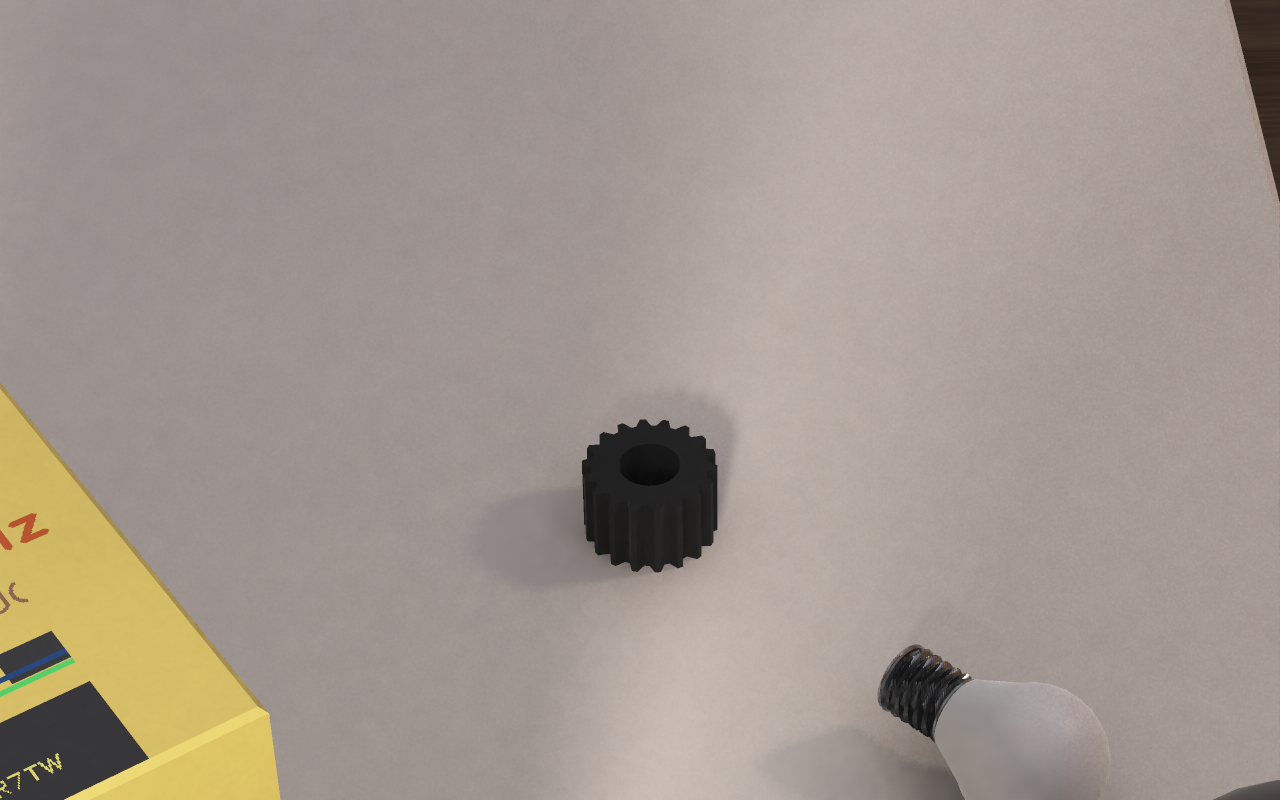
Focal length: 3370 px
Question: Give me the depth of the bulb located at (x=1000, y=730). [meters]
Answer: 0.591

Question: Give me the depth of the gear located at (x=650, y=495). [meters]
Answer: 0.650

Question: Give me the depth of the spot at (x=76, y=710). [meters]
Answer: 0.347

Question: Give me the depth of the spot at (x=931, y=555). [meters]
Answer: 0.660

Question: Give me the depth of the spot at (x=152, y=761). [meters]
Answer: 0.342

